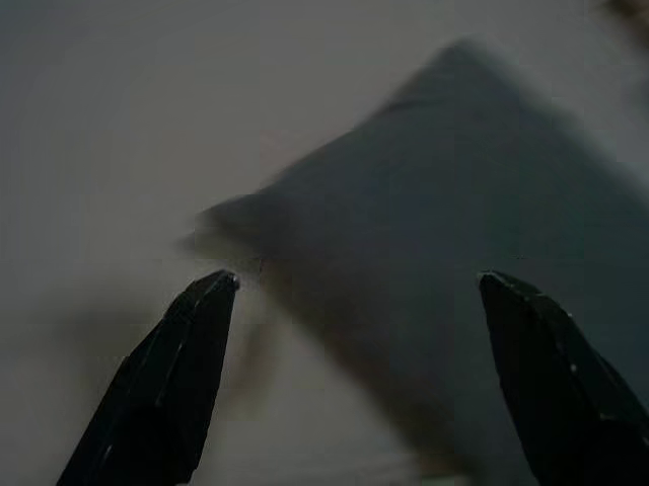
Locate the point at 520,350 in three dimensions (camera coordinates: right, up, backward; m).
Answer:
(0.041, -0.023, -0.089)

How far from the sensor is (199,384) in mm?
83

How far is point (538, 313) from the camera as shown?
0.276 feet

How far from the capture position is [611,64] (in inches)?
32.93

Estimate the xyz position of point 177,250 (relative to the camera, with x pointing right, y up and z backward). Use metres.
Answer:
(-0.108, -0.007, -0.298)

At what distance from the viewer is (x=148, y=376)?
0.231 feet

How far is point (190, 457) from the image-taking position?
79 mm

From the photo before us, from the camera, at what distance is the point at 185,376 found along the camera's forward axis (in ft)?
0.250

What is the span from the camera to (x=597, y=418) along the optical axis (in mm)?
66

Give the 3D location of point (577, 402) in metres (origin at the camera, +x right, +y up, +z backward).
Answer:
(0.041, -0.027, -0.070)

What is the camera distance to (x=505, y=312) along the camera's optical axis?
97mm

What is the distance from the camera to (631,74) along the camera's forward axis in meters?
0.829
